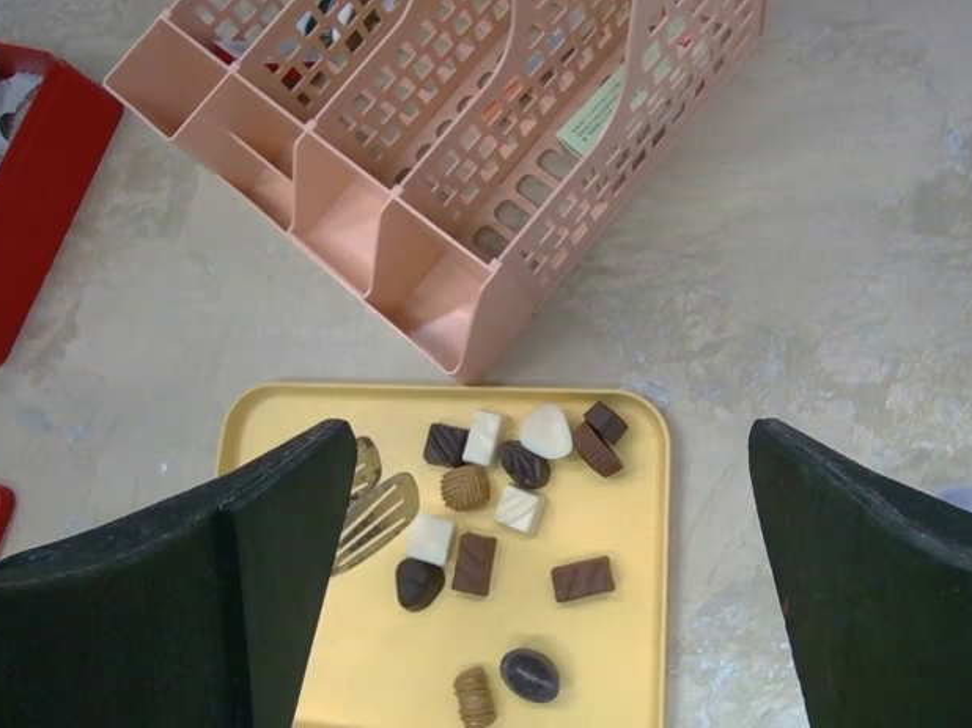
Work out how far left or right the caramel chocolate at pixel [596, 453] is from the claw.
Right: 2.5 cm
If we only count the gripper's forward direction, how far is the caramel chocolate at pixel [596, 453] from the fingertips?
12.9 cm
